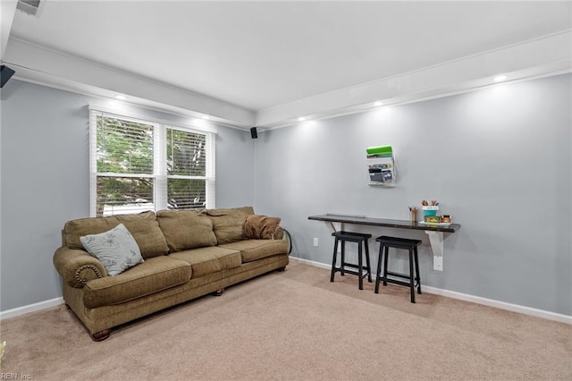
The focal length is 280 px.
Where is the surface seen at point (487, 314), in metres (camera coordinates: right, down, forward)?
(1.98, 1.21, 2.79)

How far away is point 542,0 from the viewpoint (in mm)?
2027

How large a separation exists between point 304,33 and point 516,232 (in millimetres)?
2823

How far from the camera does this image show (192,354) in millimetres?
2104

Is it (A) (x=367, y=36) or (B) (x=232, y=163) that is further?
(B) (x=232, y=163)

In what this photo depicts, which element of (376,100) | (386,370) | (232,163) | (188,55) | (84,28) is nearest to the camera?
(386,370)

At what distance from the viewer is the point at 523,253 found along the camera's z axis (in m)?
2.83

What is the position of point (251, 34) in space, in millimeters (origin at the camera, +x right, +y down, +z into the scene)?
(-297, -1345, 2449)

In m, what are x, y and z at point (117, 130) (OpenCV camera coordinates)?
(-2.07, -0.74, 3.50)

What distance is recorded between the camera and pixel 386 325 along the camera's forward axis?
254 cm

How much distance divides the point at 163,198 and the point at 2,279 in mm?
1754

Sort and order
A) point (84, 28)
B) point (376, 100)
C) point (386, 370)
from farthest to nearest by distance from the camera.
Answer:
point (376, 100) > point (84, 28) > point (386, 370)

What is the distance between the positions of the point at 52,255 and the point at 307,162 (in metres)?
3.42

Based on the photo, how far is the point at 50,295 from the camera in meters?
2.96

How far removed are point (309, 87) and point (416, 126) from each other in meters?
1.43

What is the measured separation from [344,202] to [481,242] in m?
1.71

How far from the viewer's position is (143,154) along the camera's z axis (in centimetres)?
377

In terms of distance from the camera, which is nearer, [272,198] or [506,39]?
[506,39]

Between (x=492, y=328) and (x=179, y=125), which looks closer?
(x=492, y=328)

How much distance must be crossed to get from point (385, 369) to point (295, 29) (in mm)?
2677

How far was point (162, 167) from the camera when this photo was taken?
3928 millimetres

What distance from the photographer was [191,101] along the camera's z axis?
3.95 meters

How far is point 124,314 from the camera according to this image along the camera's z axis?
2.43 metres
